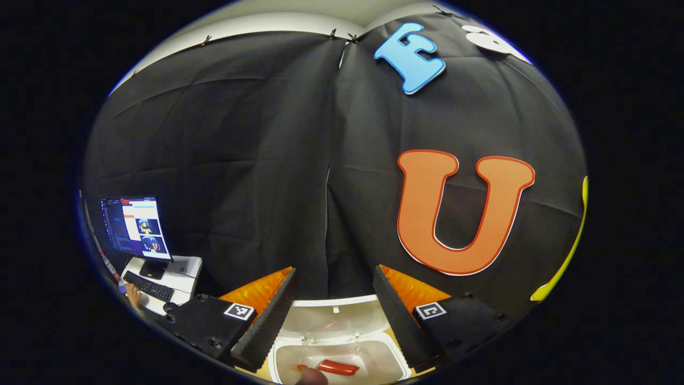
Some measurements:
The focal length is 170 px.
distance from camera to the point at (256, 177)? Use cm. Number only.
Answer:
52.2
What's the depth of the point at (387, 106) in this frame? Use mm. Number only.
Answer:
402
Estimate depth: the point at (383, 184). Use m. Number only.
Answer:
0.424
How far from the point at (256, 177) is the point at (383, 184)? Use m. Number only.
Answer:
0.405
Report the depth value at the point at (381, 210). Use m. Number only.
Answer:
0.426
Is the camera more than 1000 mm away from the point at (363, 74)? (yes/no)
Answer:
No.
